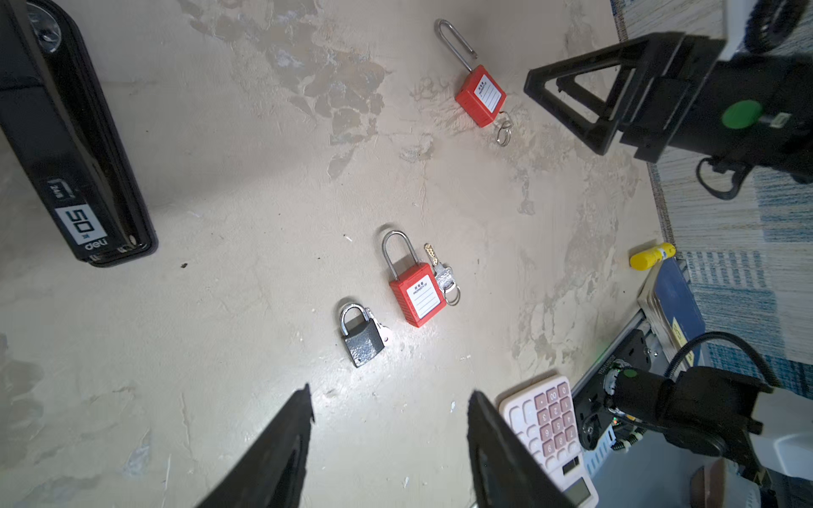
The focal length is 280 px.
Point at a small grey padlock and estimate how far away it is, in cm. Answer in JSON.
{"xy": [362, 339], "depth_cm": 25.2}
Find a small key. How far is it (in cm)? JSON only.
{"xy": [444, 276], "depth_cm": 30.6}
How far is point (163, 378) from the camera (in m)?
0.201
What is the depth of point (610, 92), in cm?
19.6
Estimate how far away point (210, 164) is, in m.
0.214
